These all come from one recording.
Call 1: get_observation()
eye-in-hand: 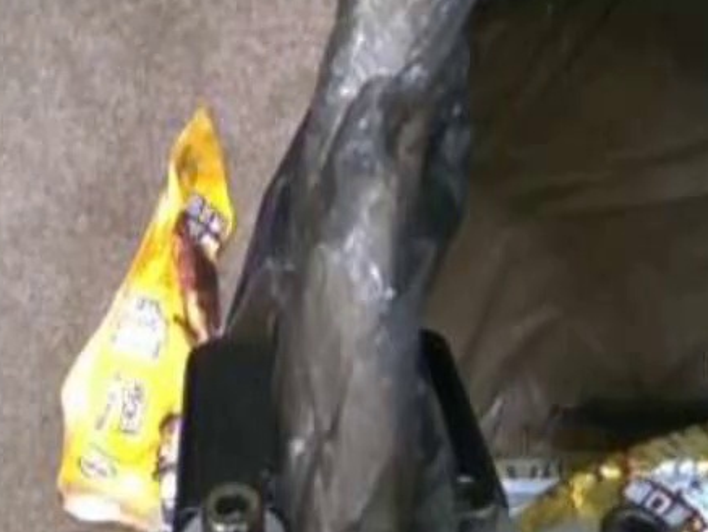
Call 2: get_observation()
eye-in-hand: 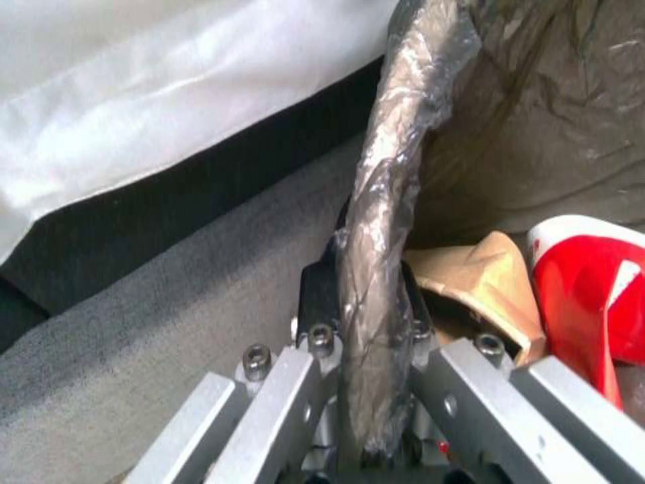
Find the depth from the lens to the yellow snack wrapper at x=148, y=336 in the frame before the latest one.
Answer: 0.454 m
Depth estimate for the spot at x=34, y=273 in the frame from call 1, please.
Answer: 0.477 m
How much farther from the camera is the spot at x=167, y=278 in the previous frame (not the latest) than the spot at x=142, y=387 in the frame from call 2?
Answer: 0.143 m
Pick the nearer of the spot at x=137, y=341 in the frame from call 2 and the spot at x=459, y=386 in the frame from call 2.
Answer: The spot at x=459, y=386 in the frame from call 2
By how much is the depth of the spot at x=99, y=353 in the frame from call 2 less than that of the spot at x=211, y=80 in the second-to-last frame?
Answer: 0.277 m
